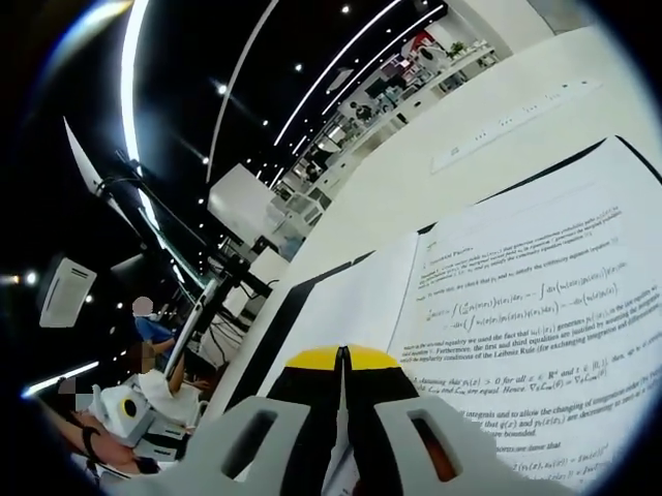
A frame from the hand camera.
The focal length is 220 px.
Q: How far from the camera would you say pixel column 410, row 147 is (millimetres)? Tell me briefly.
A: 449 mm, roughly.
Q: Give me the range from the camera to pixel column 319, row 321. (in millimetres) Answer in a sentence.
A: Its depth is about 231 mm.
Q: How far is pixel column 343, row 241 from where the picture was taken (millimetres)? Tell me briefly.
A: 361 mm from the camera.
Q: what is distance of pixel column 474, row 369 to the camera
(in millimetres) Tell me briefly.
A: About 71 mm.
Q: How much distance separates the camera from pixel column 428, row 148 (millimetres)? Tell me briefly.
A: 339 mm from the camera.
